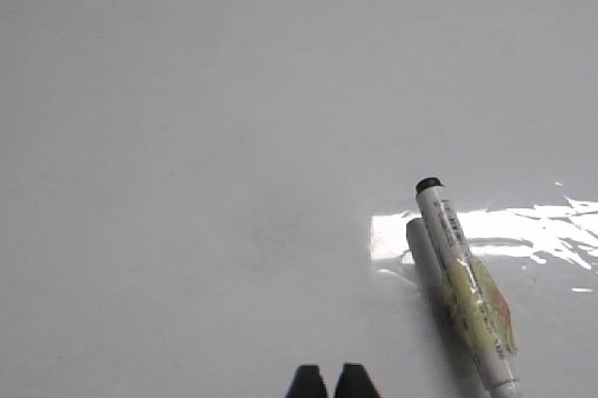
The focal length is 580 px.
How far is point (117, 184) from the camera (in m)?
0.32
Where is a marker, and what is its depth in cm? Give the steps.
Pixel: (474, 303)
Opposite edges: (453, 324), (502, 298)
Apparent size = sqrt((502 - 453)^2 + (324 - 298)^2) = 55 px
Actual size ≈ 2.7 cm
Depth = focal length * actual size / apparent size = 580 * 2.7 / 55 = 28.5 cm
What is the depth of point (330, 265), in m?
0.30
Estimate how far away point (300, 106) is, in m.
0.35
